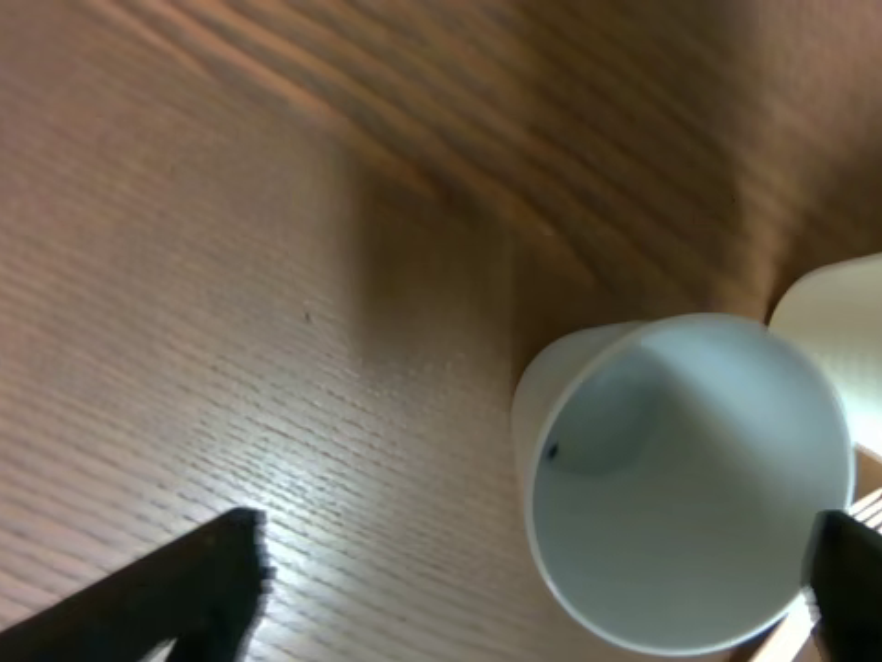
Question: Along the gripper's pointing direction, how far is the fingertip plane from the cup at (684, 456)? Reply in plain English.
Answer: The approach-axis offset between the TCP and the cup at (684, 456) is 9.0 centimetres.

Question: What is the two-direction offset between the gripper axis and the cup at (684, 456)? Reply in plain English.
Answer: Aligning the claw with the cup at (684, 456) in the end effector's frame takes 5.3 centimetres to the right and 5.3 centimetres down.

